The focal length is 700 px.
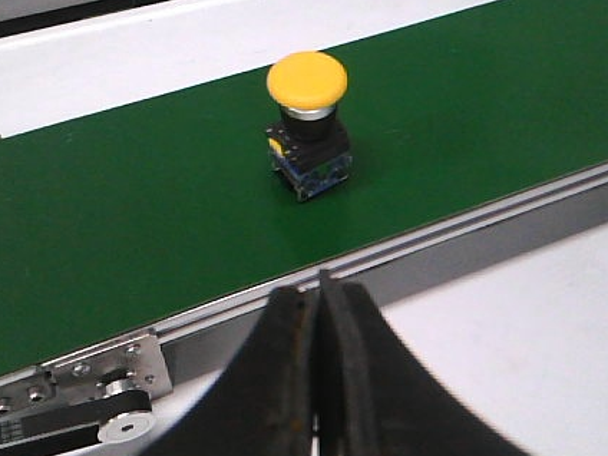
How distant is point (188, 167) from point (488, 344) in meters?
0.196

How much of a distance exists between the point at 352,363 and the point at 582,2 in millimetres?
450

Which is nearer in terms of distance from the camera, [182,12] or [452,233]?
[452,233]

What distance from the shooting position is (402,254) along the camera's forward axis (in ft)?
1.238

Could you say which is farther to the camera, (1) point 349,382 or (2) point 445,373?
(2) point 445,373

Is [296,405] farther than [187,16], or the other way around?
[187,16]

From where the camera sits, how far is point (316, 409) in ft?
0.360

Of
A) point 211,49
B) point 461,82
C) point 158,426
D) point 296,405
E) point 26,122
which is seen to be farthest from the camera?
point 211,49

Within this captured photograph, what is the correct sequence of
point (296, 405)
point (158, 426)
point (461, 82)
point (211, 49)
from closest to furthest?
point (296, 405)
point (158, 426)
point (461, 82)
point (211, 49)

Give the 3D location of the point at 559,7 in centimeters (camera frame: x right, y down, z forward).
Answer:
(17.3, -14.8, 46.5)

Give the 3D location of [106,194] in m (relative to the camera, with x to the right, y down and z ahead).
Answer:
(-0.107, -0.018, 0.384)

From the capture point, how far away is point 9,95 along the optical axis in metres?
0.523

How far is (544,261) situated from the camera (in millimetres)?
432

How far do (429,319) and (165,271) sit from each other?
0.156 metres

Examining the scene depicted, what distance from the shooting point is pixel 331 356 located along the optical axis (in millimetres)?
107

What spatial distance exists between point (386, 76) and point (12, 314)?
9.82 inches

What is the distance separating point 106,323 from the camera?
13.33 inches

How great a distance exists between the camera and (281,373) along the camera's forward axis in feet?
0.293

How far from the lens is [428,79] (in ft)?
1.407

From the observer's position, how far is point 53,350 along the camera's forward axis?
1.086 ft

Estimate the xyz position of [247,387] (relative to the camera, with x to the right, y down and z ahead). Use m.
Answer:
(-0.007, 0.019, 0.086)

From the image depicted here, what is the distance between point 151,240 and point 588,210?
0.841 feet

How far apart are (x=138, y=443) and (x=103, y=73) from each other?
0.947ft
